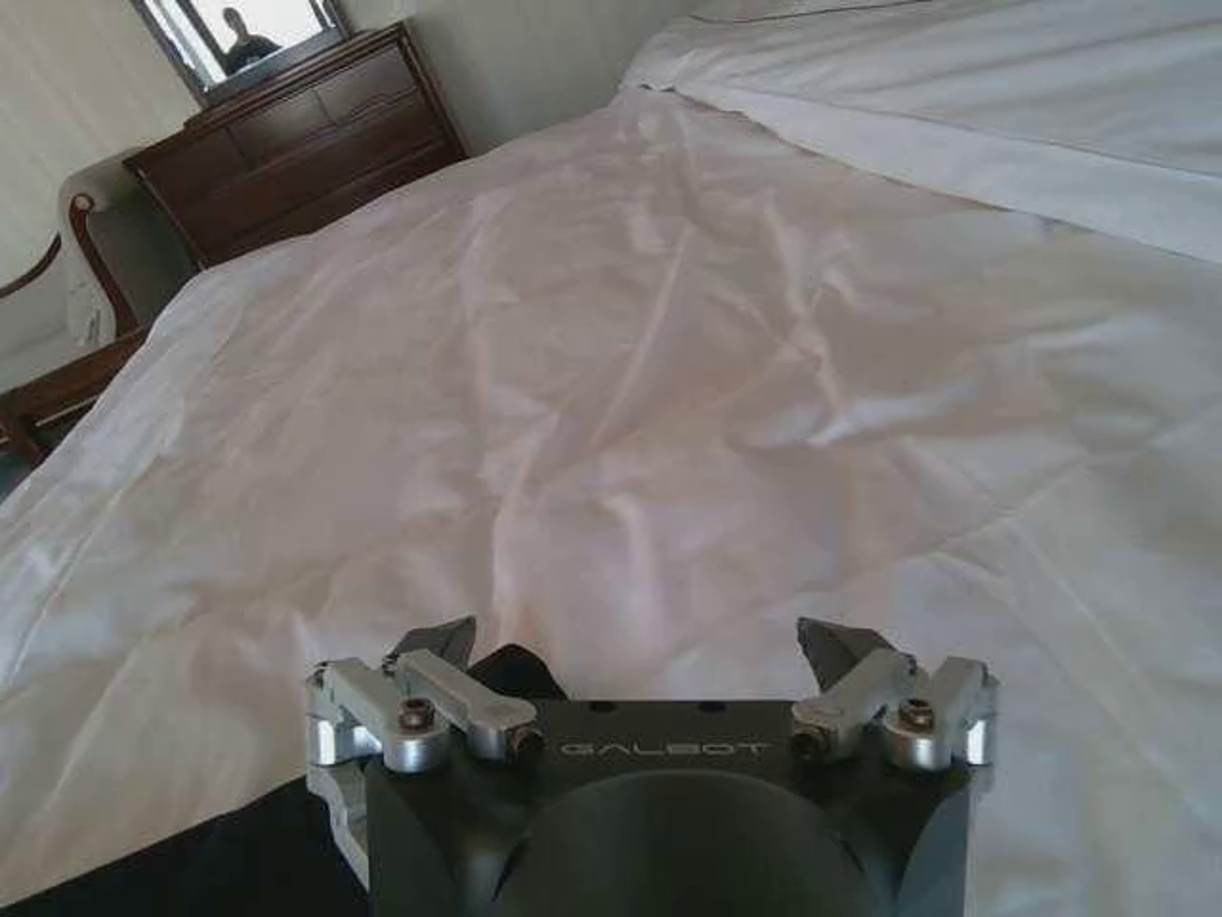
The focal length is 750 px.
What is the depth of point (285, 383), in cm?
84.8
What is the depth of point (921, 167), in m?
0.61
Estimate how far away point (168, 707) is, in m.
0.47
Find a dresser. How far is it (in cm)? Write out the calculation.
Pixel: (350, 125)
Opposite edges: (167, 214), (434, 85)
Size in the image = √((434 − 167)² + (214 − 85)²) = 297 px
Real size ≈ 111.6 cm
Depth = focal length × real size / size in the image = 750 × 111.6 / 297 = 281.8 cm
